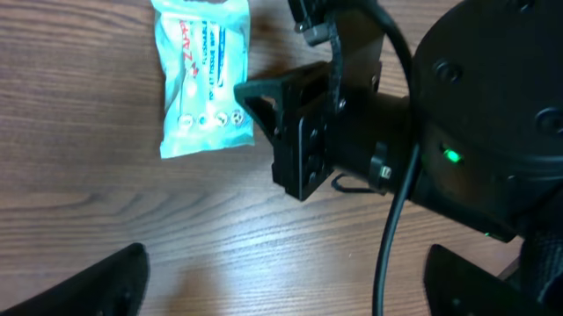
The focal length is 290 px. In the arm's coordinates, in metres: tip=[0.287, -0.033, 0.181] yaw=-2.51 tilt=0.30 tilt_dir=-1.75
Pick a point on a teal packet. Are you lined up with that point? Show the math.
Teal packet: pixel (202, 27)
Spot straight below the gripper: (239, 145)
Gap right in the picture ≈ -0.028 m
Gap up in the picture ≈ 0.099 m
Picture right, in the arm's axes = (cos(yaw), sin(yaw)) = (cos(-2.51), sin(-2.51)) = (-0.807, -0.590)
Picture up, in the arm's axes = (-sin(yaw), cos(yaw)) = (0.590, -0.807)
Move = gap right * picture right + gap up * picture up = -0.028 * (-0.807, -0.590) + 0.099 * (0.590, -0.807) = (0.081, -0.063) m
New position = tip + move = (0.287, -0.033) + (0.081, -0.063) = (0.368, -0.096) m
Distance to move = sqrt(0.081^2 + (-0.063)^2) = 0.103 m
Lined up (within 0.02 m)? 0.103 >= 0.02, so no
